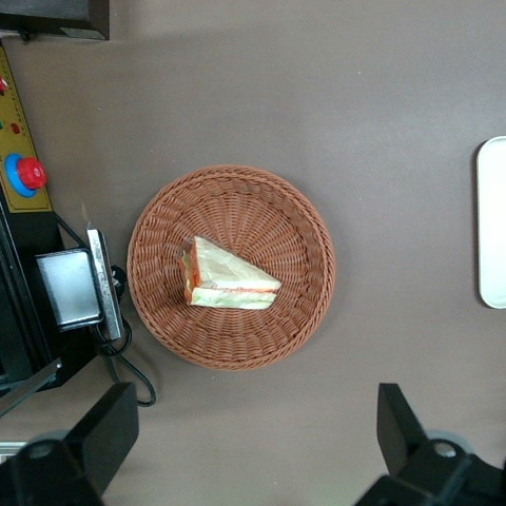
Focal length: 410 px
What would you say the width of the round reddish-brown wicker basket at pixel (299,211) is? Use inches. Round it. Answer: 11 in
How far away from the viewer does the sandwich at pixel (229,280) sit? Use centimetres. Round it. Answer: 52 cm
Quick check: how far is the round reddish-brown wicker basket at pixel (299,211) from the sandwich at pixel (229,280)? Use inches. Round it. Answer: 6 in
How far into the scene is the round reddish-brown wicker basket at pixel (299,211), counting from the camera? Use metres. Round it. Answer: 0.57 m
